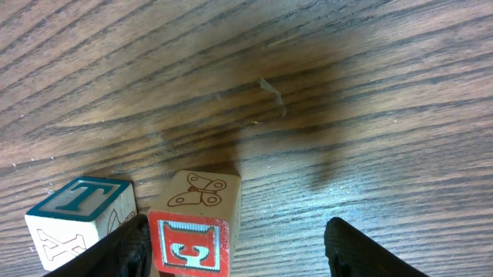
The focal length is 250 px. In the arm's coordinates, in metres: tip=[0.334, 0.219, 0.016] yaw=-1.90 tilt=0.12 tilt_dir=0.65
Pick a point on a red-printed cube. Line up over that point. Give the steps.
Red-printed cube: at (192, 235)
Going straight down, the gripper lands at: (245, 221)
Gap right in the image ≈ -0.017 m
Gap up in the image ≈ 0.004 m
Image right, in the arm's axes = (cos(yaw), sin(yaw)) = (cos(-1.90), sin(-1.90)) = (-0.323, -0.946)
Image up, in the arm's axes = (-sin(yaw), cos(yaw)) = (0.946, -0.323)
Move = gap right × image right + gap up × image up = -0.017 × (-0.323, -0.946) + 0.004 × (0.946, -0.323) = (0.009, 0.015) m
New position = tip + move = (0.334, 0.219) + (0.009, 0.015) = (0.343, 0.234) m
Distance to move = √(0.009² + 0.015²) = 0.017 m
Lined up before the move (within 0.02 m)? 0.017 < 0.02, so yes
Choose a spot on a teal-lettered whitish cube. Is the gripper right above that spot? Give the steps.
Teal-lettered whitish cube: at (77, 217)
Going straight down, the gripper lands at: (245, 221)
Gap right in the image ≈ -0.065 m
Gap up in the image ≈ 0.002 m
Image right, in the arm's axes = (cos(yaw), sin(yaw)) = (cos(-1.90), sin(-1.90)) = (-0.323, -0.946)
Image up, in the arm's axes = (-sin(yaw), cos(yaw)) = (0.946, -0.323)
Move = gap right × image right + gap up × image up = -0.065 × (-0.323, -0.946) + 0.002 × (0.946, -0.323) = (0.023, 0.061) m
New position = tip + move = (0.334, 0.219) + (0.023, 0.061) = (0.357, 0.280) m
Distance to move = √(0.023² + 0.061²) = 0.065 m
Lined up (within 0.02 m)? 0.065 ≥ 0.02, so no
